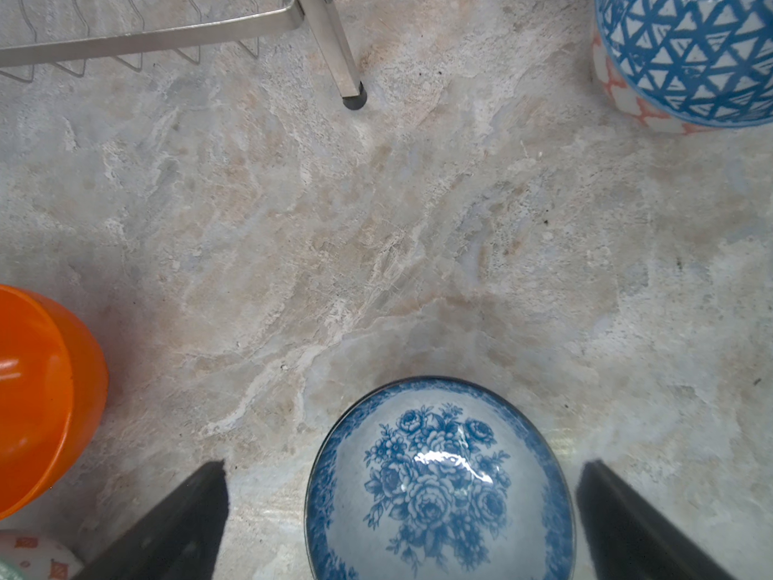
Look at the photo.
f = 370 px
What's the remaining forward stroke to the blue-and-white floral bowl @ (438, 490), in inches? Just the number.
2.8
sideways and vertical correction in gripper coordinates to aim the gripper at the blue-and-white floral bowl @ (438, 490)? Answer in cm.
right: 2.1, down: 10.8
